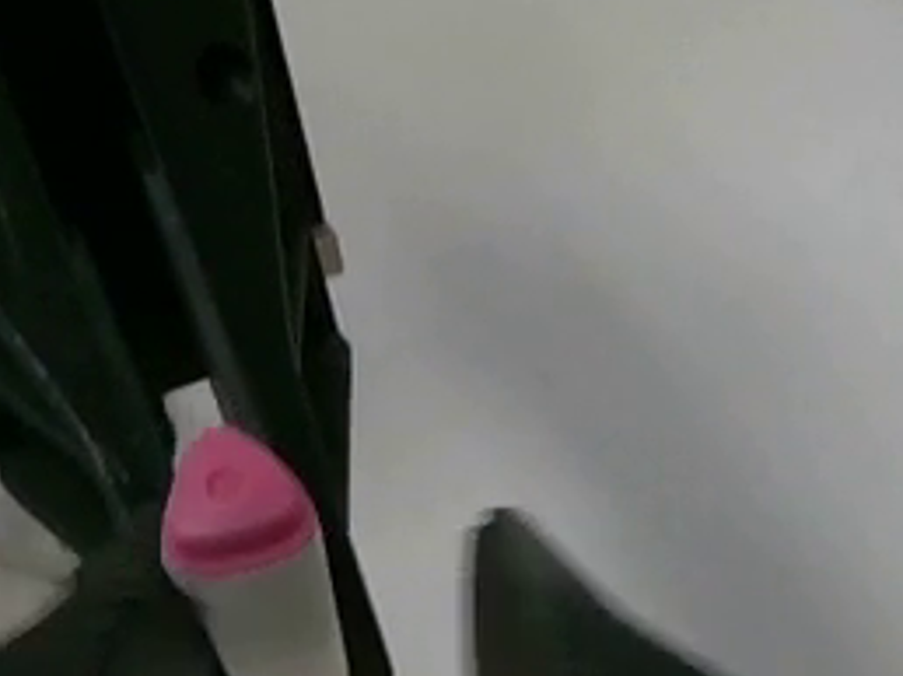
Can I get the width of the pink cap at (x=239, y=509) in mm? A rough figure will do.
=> 12 mm.
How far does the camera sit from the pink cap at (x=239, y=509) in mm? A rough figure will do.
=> 120 mm.
